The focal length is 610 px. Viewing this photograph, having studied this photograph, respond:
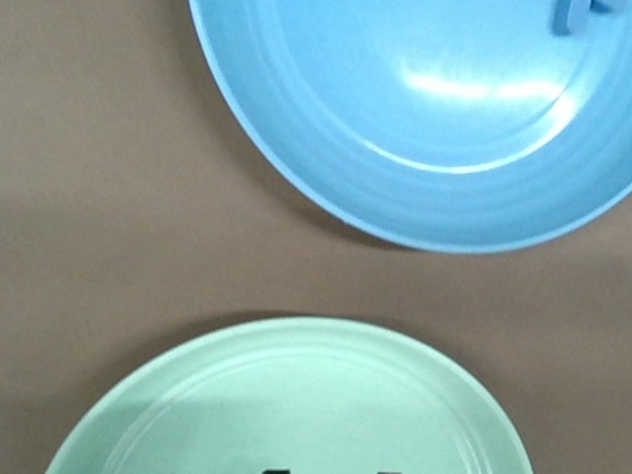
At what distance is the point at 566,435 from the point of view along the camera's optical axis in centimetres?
25.7

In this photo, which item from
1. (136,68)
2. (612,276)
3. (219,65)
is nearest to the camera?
(219,65)

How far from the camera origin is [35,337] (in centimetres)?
23.0

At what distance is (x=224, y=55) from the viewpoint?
211 mm

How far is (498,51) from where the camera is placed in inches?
9.38

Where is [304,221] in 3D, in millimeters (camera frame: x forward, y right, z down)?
(237, -4, -6)

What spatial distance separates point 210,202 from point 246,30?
6.1 cm

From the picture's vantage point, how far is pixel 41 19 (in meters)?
0.222

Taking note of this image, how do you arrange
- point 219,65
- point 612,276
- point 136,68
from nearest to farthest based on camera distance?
point 219,65, point 136,68, point 612,276

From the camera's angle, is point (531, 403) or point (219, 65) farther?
point (531, 403)

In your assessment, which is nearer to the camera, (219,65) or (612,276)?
(219,65)

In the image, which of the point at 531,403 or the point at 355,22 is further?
the point at 531,403

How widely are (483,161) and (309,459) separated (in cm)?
13.7

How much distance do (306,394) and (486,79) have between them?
0.141 meters

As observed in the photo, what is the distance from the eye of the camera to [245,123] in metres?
0.206

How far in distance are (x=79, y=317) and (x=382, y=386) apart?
117mm

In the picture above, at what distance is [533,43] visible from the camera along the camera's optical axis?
0.785 feet

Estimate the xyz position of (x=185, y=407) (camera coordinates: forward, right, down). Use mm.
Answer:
(228, -49, 64)

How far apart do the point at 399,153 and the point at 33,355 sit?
0.156 m

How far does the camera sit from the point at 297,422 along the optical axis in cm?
23.7

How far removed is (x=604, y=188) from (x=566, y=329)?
2.50 inches

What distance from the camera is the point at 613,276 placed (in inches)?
9.97

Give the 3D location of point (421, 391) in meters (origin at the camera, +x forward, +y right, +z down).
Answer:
(0.235, 0.042, 0.061)
